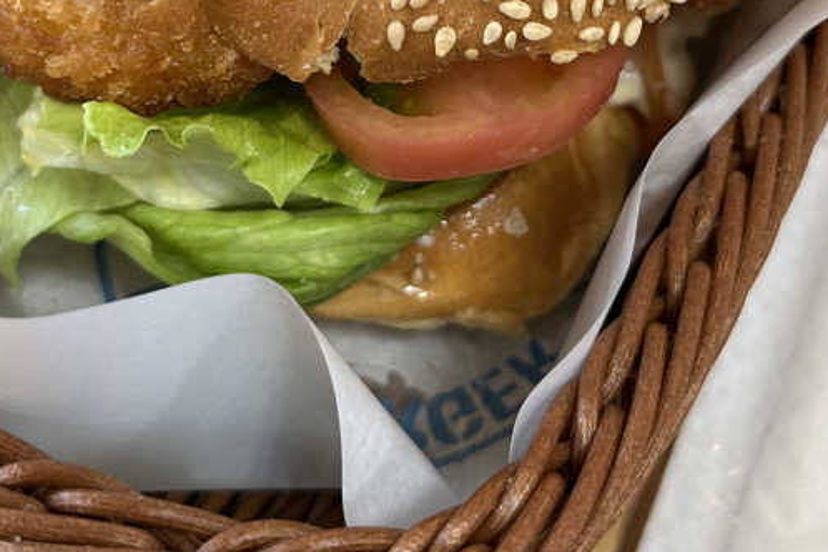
How distant is the green lettuce leaf located at (178,183) from the tomato slice located at (468,113)?
A. 0.047 m
B. 0.087 m
Answer:
A. 0.047 m
What depth does the camera see the green lettuce leaf located at (178,183) at?
A. 0.529 m
B. 0.308 m
C. 0.180 m
Answer:
B. 0.308 m
